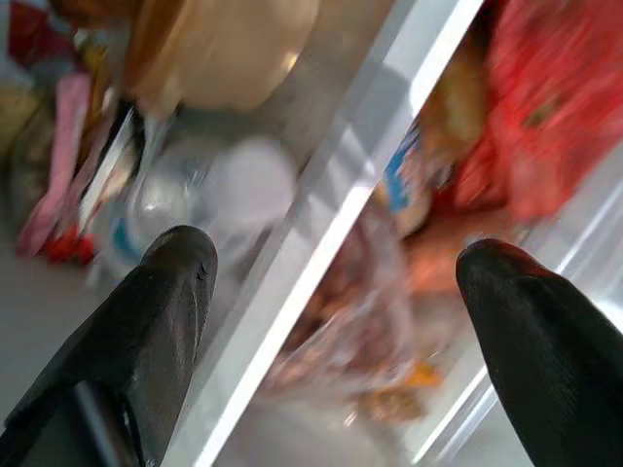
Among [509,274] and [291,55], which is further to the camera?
[291,55]

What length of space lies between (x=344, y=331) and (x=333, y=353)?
0.015 m

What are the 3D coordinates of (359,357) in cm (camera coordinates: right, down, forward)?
(2.9, 8.2, 25.9)

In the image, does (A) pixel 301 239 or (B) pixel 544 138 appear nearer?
(A) pixel 301 239

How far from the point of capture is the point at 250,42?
19.6cm

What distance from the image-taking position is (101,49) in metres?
0.288

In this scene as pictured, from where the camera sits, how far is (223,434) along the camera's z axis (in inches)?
7.25

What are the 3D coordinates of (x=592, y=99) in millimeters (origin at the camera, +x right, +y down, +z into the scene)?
(168, -81, 240)

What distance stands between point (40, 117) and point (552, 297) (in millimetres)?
363

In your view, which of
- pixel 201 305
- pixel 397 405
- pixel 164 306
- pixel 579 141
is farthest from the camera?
pixel 397 405

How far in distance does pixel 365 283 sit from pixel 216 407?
121 mm

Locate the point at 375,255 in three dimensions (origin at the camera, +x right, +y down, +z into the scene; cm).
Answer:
(4.0, 1.5, 26.8)

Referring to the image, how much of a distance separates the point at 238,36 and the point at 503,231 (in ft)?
0.770

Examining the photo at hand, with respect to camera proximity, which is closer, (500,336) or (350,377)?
(500,336)

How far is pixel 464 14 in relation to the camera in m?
0.141

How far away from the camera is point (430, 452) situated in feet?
1.136

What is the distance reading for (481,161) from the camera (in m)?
0.301

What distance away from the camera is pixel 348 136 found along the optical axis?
0.154m

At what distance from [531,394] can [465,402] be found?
297 millimetres

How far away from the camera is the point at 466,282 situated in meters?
0.099

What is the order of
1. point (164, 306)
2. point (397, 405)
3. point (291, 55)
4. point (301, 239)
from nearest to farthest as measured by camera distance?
point (164, 306) → point (301, 239) → point (291, 55) → point (397, 405)

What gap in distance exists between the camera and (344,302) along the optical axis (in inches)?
9.60

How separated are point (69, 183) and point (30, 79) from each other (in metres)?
0.085
